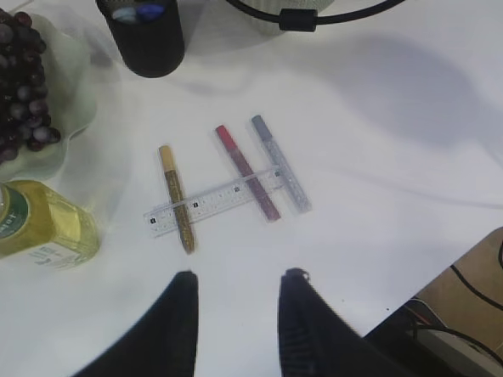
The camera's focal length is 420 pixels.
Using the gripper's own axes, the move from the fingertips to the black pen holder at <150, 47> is 3.7in to the left, 2.1in up and 15.2in forward.
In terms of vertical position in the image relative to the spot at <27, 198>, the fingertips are further down.
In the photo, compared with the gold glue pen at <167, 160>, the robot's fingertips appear lower.
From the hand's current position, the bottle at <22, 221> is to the left.
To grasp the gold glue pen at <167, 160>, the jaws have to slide left.
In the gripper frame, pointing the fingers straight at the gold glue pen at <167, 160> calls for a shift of 3.1in to the left and 2.8in down.
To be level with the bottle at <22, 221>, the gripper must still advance 7.4in.
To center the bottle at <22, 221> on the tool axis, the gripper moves 6.4in to the left and 2.6in down.
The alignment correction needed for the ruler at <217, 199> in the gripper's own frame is 0.8in to the left and 4.3in down.
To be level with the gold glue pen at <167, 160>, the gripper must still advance 14.3in.
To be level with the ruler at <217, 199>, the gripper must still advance 13.4in.
